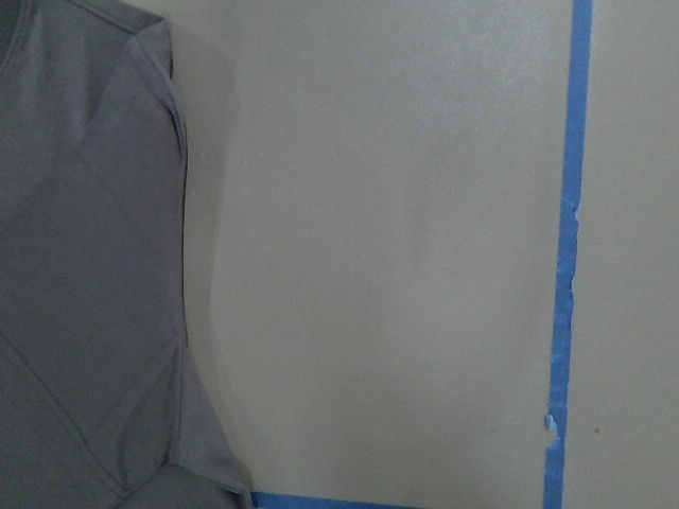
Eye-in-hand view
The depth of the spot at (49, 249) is 297 mm.
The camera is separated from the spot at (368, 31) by 277 mm.
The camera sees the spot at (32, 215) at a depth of 299 mm.
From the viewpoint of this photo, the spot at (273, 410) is 286 mm away.
